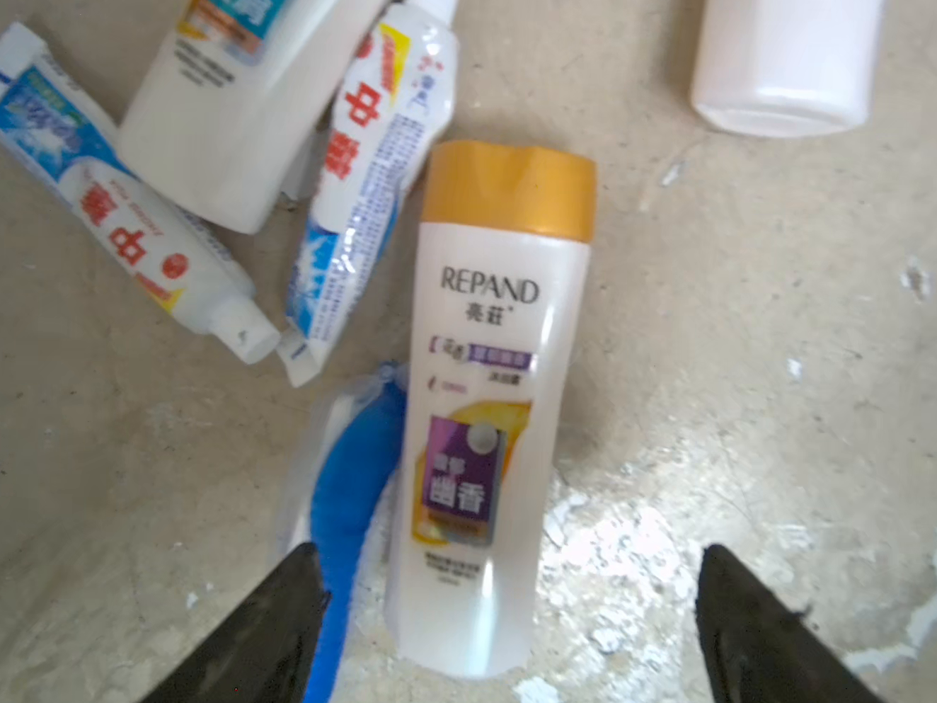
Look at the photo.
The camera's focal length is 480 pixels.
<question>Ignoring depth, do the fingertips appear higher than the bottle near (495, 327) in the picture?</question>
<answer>no</answer>
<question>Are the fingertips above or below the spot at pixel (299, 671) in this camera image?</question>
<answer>above</answer>
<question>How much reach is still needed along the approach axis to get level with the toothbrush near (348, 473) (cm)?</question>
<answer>approx. 2.8 cm</answer>
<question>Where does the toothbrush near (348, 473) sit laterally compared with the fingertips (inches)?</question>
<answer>left 1.6 in</answer>
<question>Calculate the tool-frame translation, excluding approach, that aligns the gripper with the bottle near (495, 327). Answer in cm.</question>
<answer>left 0.3 cm; up 3.5 cm</answer>
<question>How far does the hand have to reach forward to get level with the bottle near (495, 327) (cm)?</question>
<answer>approx. 3.2 cm</answer>
